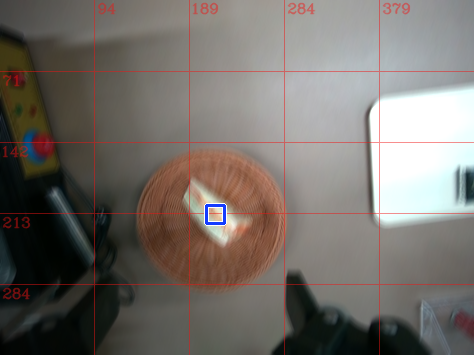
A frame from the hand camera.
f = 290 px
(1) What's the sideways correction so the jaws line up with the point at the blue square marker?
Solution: 0.028 metres to the left
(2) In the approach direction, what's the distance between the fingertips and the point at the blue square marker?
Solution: 0.339 metres
